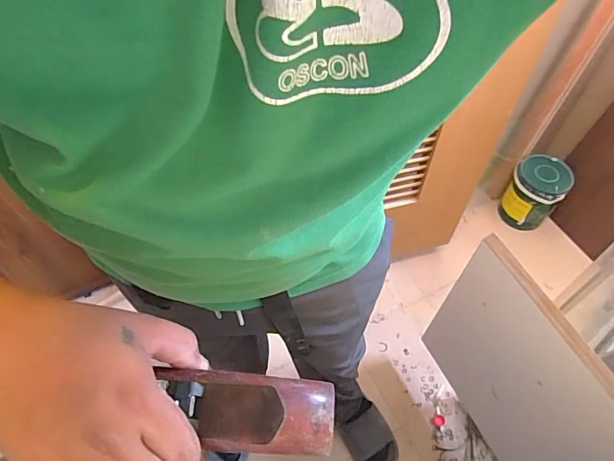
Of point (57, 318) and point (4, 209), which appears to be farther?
point (4, 209)

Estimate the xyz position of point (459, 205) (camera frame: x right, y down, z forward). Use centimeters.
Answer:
(47.1, -7.1, 133.2)

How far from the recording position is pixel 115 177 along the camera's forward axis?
0.238 m

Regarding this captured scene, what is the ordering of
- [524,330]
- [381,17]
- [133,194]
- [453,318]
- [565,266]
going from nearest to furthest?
[381,17] → [133,194] → [524,330] → [453,318] → [565,266]

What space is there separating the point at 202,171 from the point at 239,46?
0.069 m

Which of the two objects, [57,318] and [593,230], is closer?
[57,318]

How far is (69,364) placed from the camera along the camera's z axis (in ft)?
0.733

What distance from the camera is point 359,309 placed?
60.9 centimetres

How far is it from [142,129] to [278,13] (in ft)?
0.303

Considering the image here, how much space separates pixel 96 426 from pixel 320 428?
13.4 cm

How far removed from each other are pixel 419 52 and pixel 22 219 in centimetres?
110.5

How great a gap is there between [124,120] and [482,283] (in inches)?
28.62

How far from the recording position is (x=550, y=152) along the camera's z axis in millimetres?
1604

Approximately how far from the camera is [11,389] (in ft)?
0.715

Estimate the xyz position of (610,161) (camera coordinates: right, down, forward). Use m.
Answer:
(0.982, -0.216, 1.390)

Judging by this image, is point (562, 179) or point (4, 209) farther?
point (562, 179)

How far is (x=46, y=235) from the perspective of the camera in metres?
1.078

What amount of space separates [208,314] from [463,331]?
61.9 centimetres

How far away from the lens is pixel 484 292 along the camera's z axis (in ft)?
2.626

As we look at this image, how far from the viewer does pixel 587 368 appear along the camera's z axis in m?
0.621

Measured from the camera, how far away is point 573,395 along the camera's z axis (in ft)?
2.239

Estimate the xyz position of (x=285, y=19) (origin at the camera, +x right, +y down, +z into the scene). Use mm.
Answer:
(-8, -79, 174)

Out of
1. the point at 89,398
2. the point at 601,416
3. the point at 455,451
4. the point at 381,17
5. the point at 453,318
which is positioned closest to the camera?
the point at 381,17
